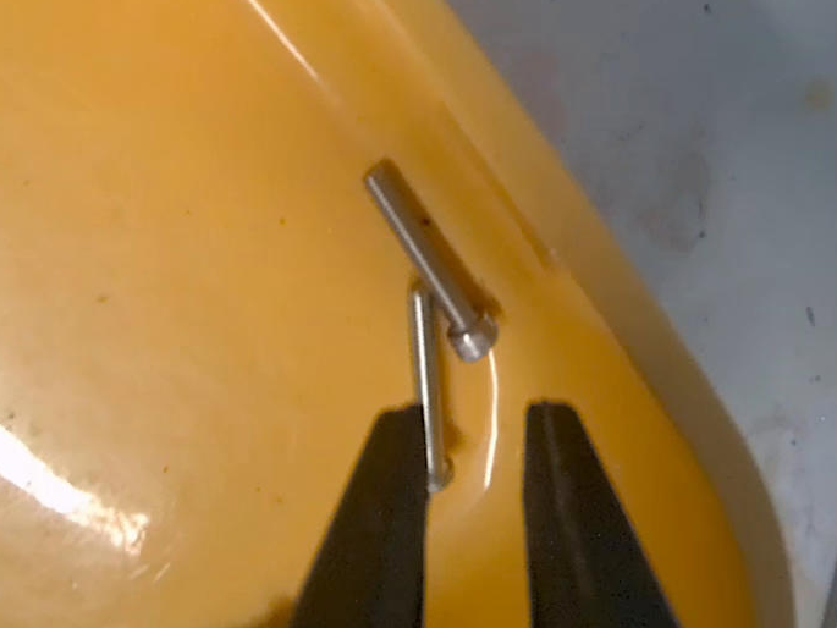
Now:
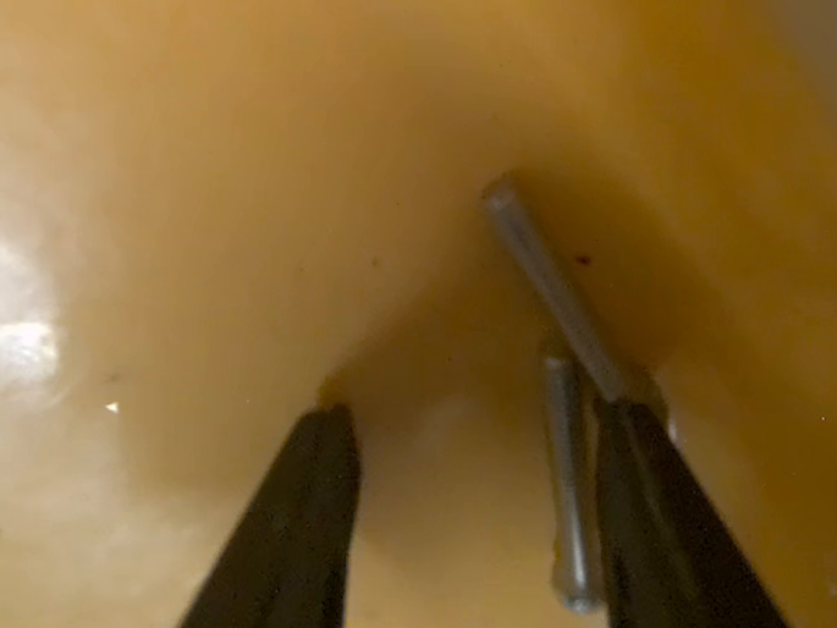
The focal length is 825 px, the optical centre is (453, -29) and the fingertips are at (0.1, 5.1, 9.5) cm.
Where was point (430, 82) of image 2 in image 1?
[321, 99]
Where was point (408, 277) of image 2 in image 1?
[306, 232]
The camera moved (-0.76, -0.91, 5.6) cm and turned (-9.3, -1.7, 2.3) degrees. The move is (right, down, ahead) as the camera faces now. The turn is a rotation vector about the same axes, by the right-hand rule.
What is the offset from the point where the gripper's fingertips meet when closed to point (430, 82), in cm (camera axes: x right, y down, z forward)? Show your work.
Same point in image 1: (321, 99)
Lens distortion: small, but non-square pixels can throw off triangulation
Depth ≈ 8.9 cm
Right of the camera = (x - centre x) × depth / focal length = (430 - 453) × 8.9 / 825 = -0.2 cm
Down from the camera = (y - centre y) × depth / focal length = (82 - (-29)) × 8.9 / 825 = 1.2 cm
Offset = (right, down, depth) - fingertips = (-0.2, 1.2, 8.9) - (0.1, 5.1, 9.5) = (-0.3, -3.9, -0.6) cm
Is that point where the fingertips would close? no
